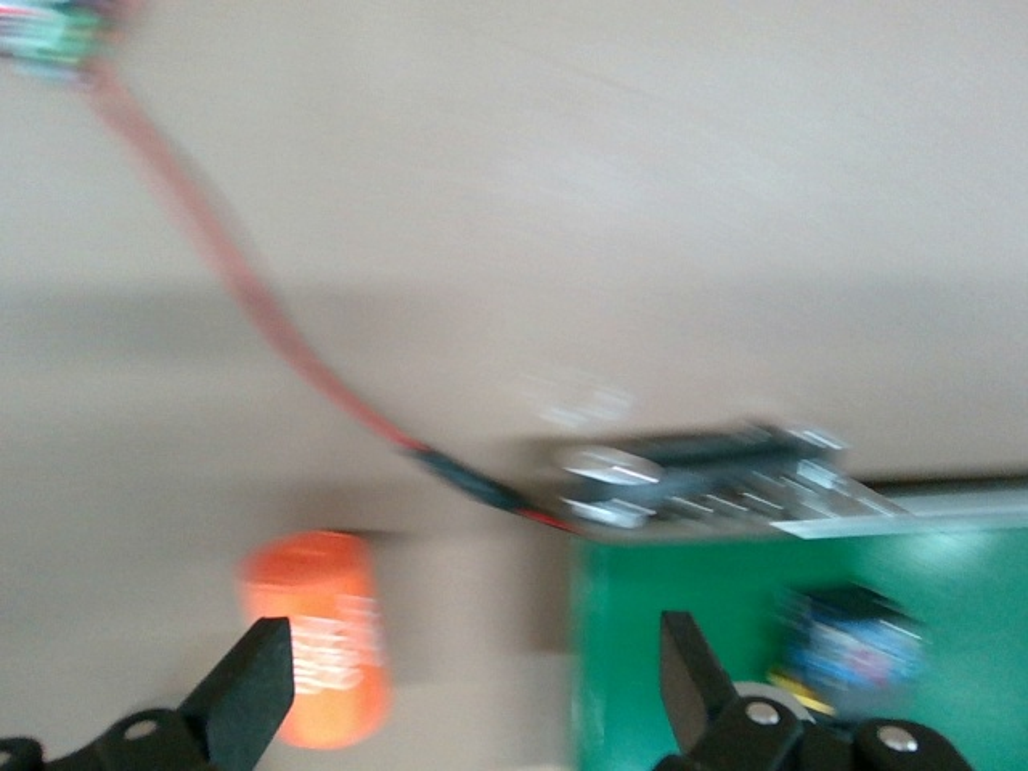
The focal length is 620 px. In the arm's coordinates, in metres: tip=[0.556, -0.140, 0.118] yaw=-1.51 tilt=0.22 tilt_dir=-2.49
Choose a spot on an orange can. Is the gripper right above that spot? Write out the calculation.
Orange can: pixel (312, 579)
Spot straight below the gripper: (462, 455)
Error right in the picture ≈ -0.064 m
Error up in the picture ≈ -0.035 m
Picture right, in the arm's axes = (cos(yaw), sin(yaw)) = (cos(-1.51), sin(-1.51)) = (0.061, -0.998)
Picture up, in the arm's axes = (-sin(yaw), cos(yaw)) = (0.998, 0.061)
Move = error right × picture right + error up × picture up = -0.064 × (0.061, -0.998) + (-0.035) × (0.998, 0.061) = (-0.039, 0.062) m
Target = tip + move = (0.556, -0.140) + (-0.039, 0.062) = (0.517, -0.078) m
Length of the move = √((-0.039)² + 0.062²) = 0.073 m
Lined up (within 0.02 m)? 0.073 ≥ 0.02, so no
